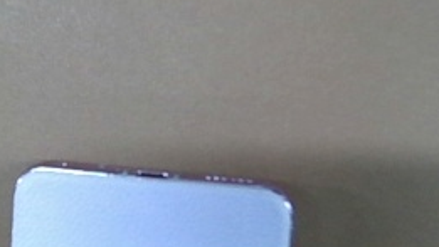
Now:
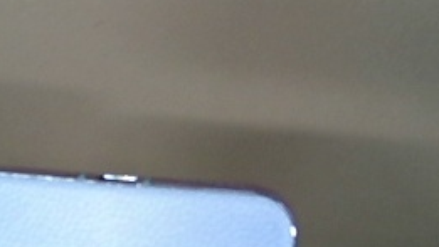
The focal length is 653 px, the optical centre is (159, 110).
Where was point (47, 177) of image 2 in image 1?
moved
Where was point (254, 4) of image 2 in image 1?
out of view
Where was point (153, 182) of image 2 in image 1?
moved
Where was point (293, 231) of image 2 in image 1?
moved
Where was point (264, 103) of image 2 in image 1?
out of view
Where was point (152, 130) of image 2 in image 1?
out of view
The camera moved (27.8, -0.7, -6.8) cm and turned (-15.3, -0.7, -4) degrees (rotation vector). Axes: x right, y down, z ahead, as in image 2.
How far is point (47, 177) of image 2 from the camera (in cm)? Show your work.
In image 1: it moved, so can't triangulate
Estimated depth: about 13.6 cm
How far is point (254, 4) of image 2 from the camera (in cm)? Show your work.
In image 1: out of view, so can't triangulate
Estimated depth: about 22.1 cm
